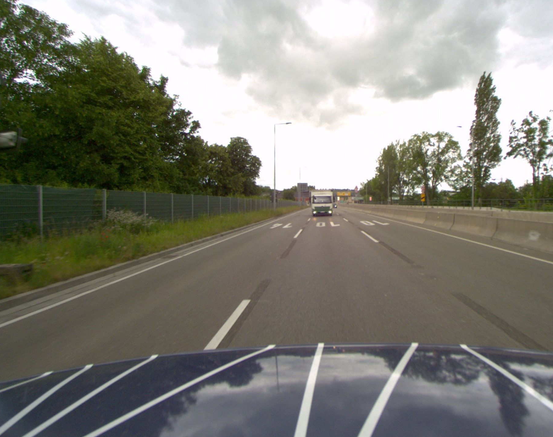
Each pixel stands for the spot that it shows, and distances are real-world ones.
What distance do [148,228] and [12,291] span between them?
24.3 feet

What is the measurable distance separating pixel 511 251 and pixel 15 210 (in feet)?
48.3

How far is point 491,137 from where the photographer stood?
34.1 metres

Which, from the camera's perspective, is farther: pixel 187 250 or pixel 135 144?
pixel 135 144

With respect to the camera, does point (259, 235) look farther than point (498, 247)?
Yes

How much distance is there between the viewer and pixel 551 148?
2813 centimetres

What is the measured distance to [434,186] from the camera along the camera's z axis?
2145 inches

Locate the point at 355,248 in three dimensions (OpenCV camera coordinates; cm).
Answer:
(284, 107, 958)

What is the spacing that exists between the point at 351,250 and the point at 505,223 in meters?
5.41

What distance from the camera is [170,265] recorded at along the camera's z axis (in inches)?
342

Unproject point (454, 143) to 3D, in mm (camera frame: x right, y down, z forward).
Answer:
(35570, -14992, 49643)

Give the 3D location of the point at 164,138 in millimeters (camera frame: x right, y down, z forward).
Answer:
(-8855, -6551, 24171)

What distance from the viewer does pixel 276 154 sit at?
112ft

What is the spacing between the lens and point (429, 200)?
56027mm

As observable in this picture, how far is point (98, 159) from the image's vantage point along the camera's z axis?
18918 millimetres

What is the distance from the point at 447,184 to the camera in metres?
56.5

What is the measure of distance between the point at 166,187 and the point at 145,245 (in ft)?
45.2

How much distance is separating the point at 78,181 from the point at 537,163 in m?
45.9

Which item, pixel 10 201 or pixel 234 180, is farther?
pixel 234 180

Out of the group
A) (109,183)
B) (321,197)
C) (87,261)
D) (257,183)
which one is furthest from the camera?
(257,183)

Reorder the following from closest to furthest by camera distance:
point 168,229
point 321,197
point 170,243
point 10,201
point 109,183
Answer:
point 10,201 → point 170,243 → point 168,229 → point 109,183 → point 321,197

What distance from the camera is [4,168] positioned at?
1597 centimetres

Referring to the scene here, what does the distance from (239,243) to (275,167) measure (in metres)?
22.8
